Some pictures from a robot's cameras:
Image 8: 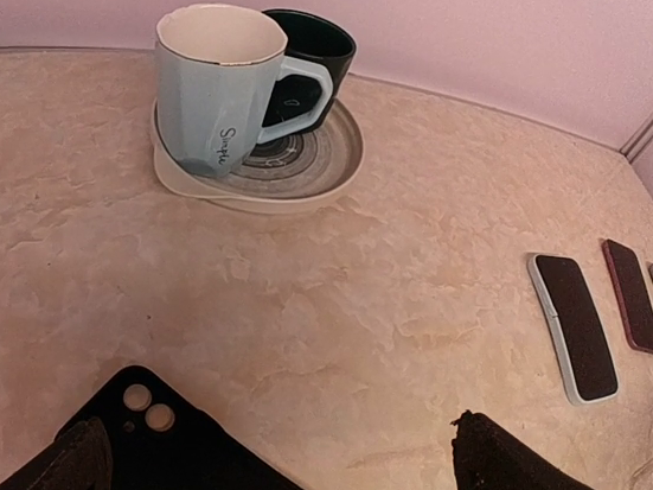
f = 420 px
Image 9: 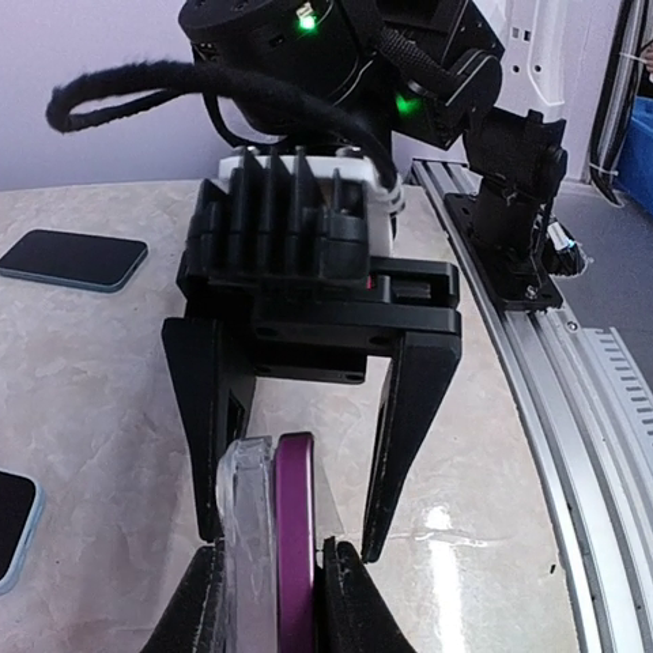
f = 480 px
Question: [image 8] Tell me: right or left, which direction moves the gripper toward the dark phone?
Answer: right

